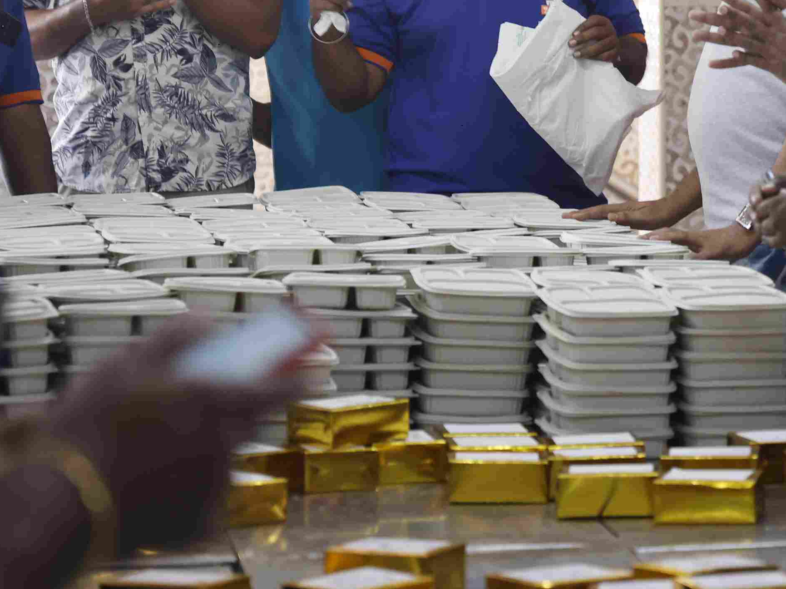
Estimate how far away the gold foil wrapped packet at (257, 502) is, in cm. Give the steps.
Edge pixels: (227, 499), (288, 499)
Physical size ≈ 6.4 cm
Size in the image = 288 − 227 = 61 px
Focal length ≈ 3590 px
Depth = focal length × physical size / size in the image = 3590 × 6.4 / 61 = 376.7 cm
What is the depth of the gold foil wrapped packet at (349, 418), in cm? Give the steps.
Edge pixels: (290, 427), (409, 419)
Physical size ≈ 13.4 cm
Size in the image = √((409 − 290)² + (427 − 419)²) = 119 px
Depth = focal length × physical size / size in the image = 3590 × 13.4 / 119 = 404.3 cm
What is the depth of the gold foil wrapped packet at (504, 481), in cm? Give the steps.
Edge pixels: (447, 479), (547, 479)
Physical size ≈ 10.9 cm
Size in the image = 547 − 447 = 100 px
Depth = focal length × physical size / size in the image = 3590 × 10.9 / 100 = 391.3 cm
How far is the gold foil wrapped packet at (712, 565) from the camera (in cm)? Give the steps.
Edge pixels: (634, 571), (764, 561)
Physical size ≈ 13.2 cm
Size in the image = √((764 − 634)² + (571 − 561)²) = 130 px
Depth = focal length × physical size / size in the image = 3590 × 13.2 / 130 = 364.5 cm
